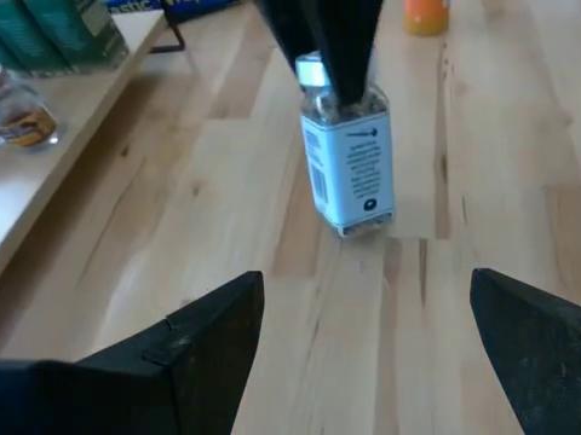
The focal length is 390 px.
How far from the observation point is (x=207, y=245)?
293mm

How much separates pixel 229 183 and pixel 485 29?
29.7cm

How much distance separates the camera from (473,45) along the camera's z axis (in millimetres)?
365

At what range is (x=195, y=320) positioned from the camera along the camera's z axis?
7.6cm

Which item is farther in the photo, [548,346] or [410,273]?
[410,273]

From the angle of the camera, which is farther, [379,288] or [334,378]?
[379,288]

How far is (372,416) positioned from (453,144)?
0.678 ft

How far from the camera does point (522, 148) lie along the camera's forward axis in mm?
280

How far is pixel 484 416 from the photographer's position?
18.7 centimetres

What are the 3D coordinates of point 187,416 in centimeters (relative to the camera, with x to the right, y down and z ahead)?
(-1.7, 3.3, 6.5)

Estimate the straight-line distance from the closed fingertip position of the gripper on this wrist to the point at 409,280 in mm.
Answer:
144

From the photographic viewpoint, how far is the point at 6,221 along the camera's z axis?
0.289 metres

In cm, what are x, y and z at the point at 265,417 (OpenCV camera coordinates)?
(-1.3, 10.9, 21.4)

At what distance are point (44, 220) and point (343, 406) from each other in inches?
11.51

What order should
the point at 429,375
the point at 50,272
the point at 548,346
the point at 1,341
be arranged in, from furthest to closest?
the point at 50,272 → the point at 1,341 → the point at 429,375 → the point at 548,346

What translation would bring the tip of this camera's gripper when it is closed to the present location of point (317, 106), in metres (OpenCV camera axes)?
(-0.006, -0.079, 0.100)

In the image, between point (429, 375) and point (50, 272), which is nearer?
point (429, 375)

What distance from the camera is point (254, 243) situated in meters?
0.285

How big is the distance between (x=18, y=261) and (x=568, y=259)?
397 millimetres

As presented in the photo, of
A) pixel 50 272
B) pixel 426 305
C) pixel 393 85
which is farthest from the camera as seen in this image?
pixel 393 85

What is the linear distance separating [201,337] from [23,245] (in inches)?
13.15

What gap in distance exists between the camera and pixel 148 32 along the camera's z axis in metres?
0.422

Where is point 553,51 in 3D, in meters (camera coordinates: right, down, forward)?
(0.240, -0.152, 0.335)

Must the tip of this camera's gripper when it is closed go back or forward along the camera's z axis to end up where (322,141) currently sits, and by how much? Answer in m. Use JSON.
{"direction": "forward", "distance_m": 0.106}

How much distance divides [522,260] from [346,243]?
111 mm

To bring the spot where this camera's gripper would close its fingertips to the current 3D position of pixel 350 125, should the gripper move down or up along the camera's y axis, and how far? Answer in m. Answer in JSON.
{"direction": "up", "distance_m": 0.069}

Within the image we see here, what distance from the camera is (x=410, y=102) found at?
0.337 meters
